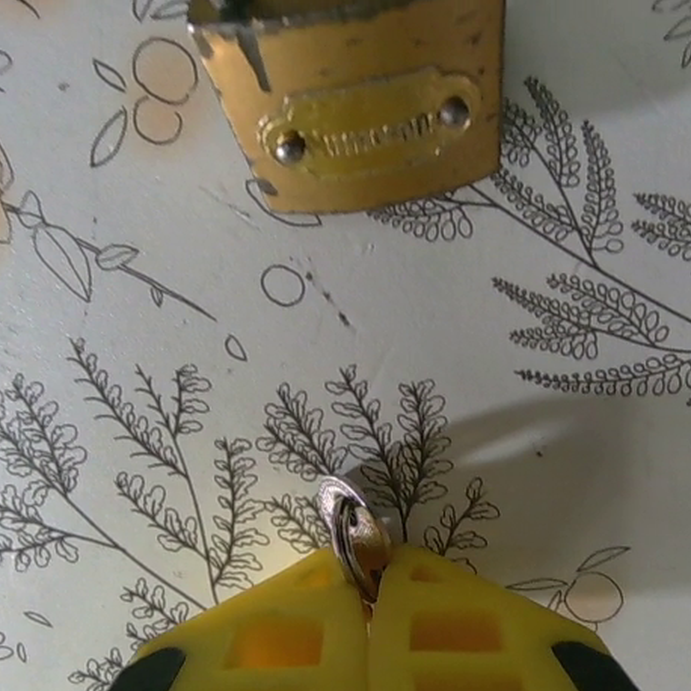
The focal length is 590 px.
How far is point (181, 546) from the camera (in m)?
0.095
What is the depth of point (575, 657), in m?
0.060
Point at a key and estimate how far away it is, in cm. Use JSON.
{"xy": [358, 539], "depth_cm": 8.8}
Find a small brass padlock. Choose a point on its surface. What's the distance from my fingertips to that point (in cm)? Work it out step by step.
Where the fingertips would meet: pixel (366, 578), depth ≈ 9.3 cm
Small brass padlock: pixel (355, 98), depth ≈ 5.8 cm
Forward = object depth - fingertip depth = 5.8 - 9.3 = -3.5 cm
Right of the fingertips ≈ -0.2 cm
Down from the fingertips ≈ -6.1 cm
Total distance = sqrt(forward^2 + right^2 + down^2) = sqrt((-3.5)^2 + (-0.2)^2 + (-6.1)^2) = 7.0 cm
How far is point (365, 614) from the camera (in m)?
0.071
